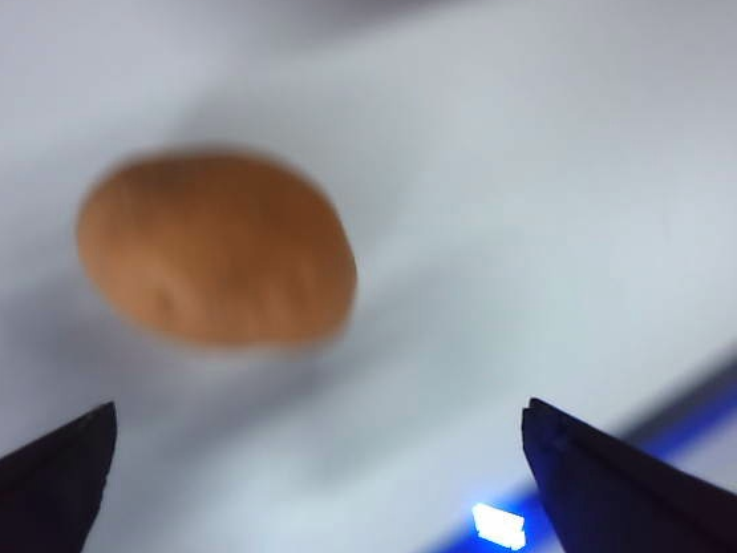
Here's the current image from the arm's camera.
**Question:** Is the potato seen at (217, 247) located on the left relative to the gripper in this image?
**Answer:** Yep

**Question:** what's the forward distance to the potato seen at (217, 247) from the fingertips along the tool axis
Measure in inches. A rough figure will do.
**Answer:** About 2 in

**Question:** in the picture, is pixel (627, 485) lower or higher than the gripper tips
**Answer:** Lower

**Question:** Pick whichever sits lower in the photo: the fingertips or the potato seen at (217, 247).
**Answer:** The fingertips

